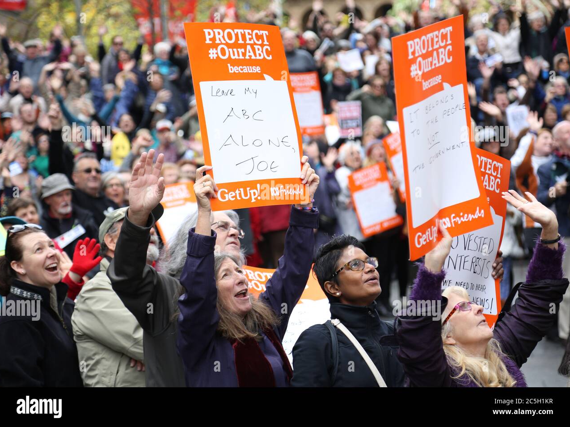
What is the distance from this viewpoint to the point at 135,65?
14.9 metres

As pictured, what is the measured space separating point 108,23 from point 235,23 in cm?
2797

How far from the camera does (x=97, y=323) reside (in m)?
4.42

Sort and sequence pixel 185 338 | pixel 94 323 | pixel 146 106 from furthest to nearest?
pixel 146 106
pixel 94 323
pixel 185 338

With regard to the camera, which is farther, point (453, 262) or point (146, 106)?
point (146, 106)

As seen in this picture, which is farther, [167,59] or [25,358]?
[167,59]

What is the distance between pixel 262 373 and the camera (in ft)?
12.4

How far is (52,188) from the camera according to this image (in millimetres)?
7515

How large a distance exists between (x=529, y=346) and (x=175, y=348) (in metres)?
1.92

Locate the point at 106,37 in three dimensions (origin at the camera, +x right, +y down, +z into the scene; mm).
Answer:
(-7814, -7687, 34217)

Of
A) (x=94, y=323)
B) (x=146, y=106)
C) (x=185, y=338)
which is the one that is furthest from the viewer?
(x=146, y=106)

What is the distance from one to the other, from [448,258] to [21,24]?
84.6 feet

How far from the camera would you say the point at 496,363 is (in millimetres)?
3950

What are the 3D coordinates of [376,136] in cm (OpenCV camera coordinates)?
(124, -104, 1058)

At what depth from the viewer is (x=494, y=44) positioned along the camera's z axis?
14337mm

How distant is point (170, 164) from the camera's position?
350 inches

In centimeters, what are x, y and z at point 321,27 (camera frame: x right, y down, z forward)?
(79, -408, 1716)

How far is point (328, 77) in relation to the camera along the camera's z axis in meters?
14.6

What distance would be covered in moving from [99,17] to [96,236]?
74.0ft

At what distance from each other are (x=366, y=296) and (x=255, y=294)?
1.26 meters

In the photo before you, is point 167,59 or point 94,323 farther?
point 167,59

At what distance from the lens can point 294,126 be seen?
437 cm
